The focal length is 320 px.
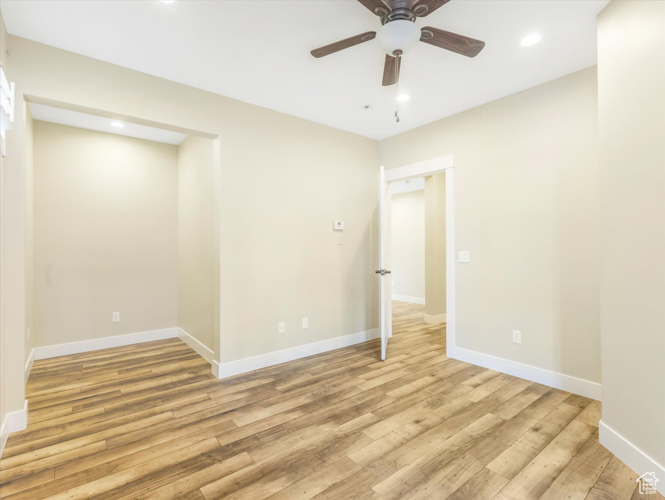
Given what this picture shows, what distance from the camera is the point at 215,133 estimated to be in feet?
10.1

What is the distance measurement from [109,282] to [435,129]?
449 cm

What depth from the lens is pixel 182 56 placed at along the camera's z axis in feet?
8.06

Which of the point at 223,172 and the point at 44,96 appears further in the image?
the point at 223,172

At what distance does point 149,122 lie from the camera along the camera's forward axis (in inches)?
108

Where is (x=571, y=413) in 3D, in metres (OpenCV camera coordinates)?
(1.78, 1.22, 2.36)

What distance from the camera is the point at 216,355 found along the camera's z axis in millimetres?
3170

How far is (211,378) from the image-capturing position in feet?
10.2

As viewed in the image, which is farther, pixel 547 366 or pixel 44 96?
pixel 547 366

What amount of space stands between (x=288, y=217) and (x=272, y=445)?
88.4 inches

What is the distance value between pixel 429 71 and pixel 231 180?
2.05m

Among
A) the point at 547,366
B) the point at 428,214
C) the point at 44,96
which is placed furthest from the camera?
the point at 428,214

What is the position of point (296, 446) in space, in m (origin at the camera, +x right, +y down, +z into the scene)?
(-0.23, 1.24, 2.00)

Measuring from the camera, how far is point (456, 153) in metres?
3.54

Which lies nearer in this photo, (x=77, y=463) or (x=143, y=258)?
(x=77, y=463)

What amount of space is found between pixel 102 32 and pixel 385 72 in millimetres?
1969

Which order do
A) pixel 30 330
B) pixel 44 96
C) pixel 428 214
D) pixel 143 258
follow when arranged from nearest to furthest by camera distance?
pixel 44 96, pixel 30 330, pixel 143 258, pixel 428 214

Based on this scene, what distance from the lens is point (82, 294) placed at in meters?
3.91

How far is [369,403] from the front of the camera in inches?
101

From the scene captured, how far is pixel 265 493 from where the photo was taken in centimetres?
161

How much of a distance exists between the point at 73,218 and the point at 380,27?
4064 mm

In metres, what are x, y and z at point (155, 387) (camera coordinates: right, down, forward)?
(-1.62, 1.26, 2.90)

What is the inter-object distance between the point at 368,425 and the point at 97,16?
325 cm
